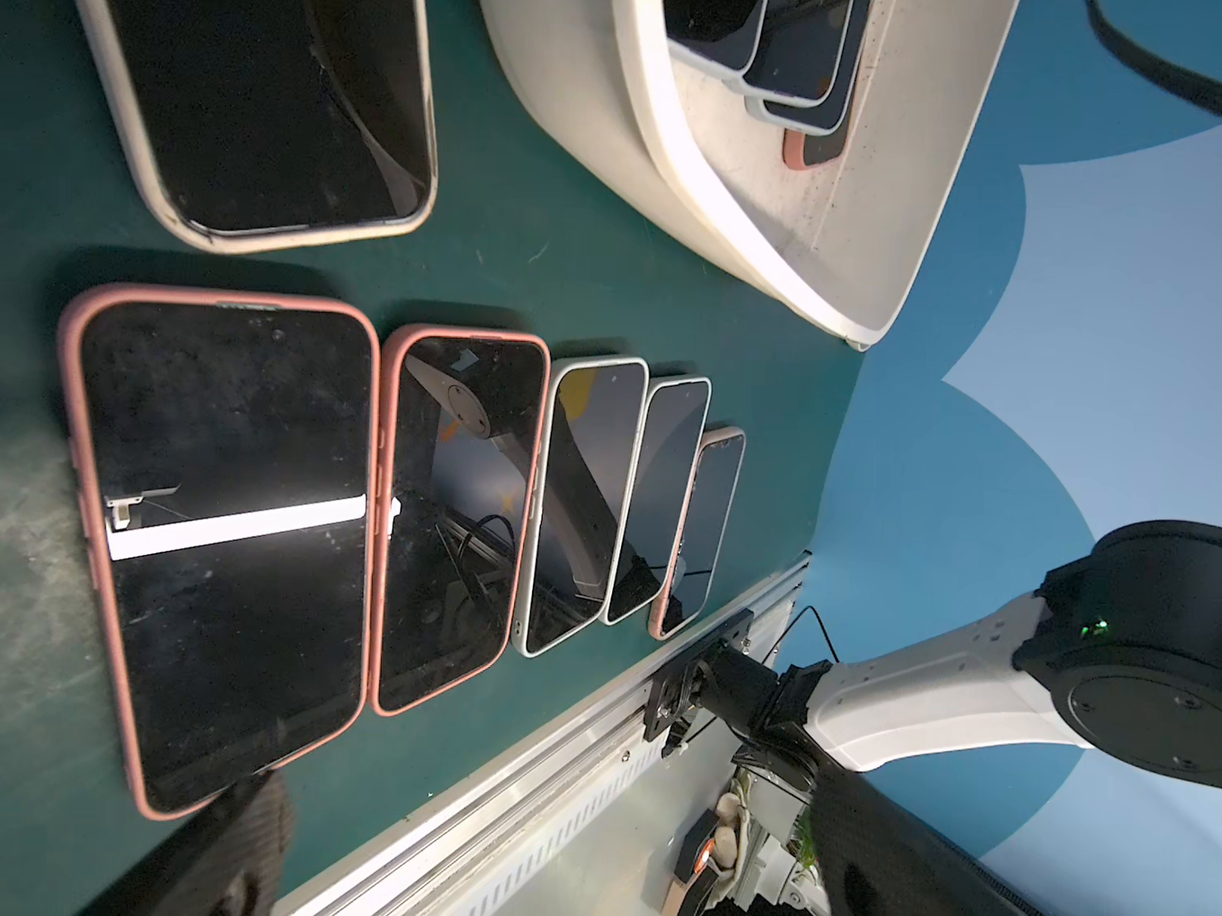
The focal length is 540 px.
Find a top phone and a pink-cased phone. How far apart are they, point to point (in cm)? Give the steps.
Top phone: at (259, 48), depth ≈ 12.2 cm
Pink-cased phone: at (103, 297), depth ≈ 11.7 cm
Difference across the image ≈ 6.2 cm
Depth difference = 12.2 − 11.7 = 0.5 cm
Total distance = √(difference across the image² + depth difference²) = √(6.2² + 0.5²) = 6.2 cm
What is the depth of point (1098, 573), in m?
0.27
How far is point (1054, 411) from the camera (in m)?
0.59
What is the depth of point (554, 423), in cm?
24.3
